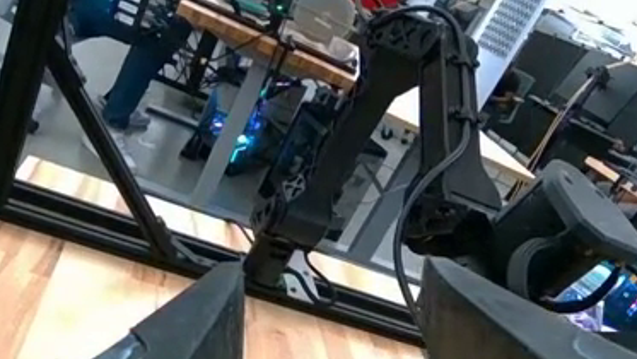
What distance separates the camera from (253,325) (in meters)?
0.694

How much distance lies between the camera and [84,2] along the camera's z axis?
1.994m

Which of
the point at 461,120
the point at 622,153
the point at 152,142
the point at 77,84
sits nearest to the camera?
the point at 461,120

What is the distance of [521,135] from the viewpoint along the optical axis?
169.68 inches

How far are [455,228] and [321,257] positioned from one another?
1.744 feet

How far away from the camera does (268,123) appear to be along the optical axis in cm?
281.7

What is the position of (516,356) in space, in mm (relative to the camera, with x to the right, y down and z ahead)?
(26, 23, 72)

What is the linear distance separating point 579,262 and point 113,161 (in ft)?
1.641

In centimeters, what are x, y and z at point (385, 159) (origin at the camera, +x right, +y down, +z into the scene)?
(30.3, -8.9, 259.8)

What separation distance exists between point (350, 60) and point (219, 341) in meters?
2.242

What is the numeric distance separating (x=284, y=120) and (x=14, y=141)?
228.6 cm

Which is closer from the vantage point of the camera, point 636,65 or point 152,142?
point 152,142

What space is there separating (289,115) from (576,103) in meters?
2.137

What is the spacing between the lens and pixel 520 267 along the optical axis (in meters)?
0.349

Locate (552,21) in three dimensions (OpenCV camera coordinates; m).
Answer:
(2.086, -1.414, 5.137)

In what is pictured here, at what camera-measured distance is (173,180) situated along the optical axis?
240.2 centimetres

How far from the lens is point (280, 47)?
2013mm

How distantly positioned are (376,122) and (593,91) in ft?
12.298

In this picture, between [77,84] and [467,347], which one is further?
[77,84]

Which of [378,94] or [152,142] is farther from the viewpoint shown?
[152,142]

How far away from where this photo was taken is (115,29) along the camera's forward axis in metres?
2.064

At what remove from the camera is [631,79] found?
3773 mm

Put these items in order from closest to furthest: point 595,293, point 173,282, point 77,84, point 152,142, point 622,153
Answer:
point 595,293 < point 77,84 < point 173,282 < point 152,142 < point 622,153
